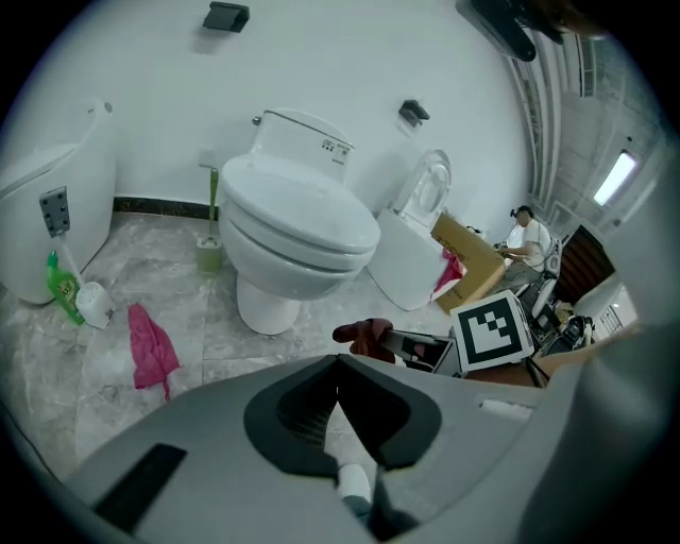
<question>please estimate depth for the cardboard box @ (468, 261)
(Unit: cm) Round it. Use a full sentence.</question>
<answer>The cardboard box @ (468, 261) appears at a camera distance of 112 centimetres.</answer>
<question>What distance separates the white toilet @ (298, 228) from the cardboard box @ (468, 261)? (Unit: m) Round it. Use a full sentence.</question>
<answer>Measured point to point, the white toilet @ (298, 228) and the cardboard box @ (468, 261) are 1.47 metres apart.</answer>
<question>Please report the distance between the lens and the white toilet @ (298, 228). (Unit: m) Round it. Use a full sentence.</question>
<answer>Along the camera's viewing axis, the white toilet @ (298, 228) is 0.16 metres out.</answer>
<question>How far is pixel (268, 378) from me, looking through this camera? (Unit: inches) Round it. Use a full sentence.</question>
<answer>From the viewpoint of this photo, pixel (268, 378) is 3 inches away.</answer>
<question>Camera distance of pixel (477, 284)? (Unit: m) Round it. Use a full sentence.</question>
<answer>Pixel (477, 284) lies at roughly 1.06 metres from the camera.</answer>
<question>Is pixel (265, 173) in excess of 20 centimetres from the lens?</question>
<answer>yes</answer>
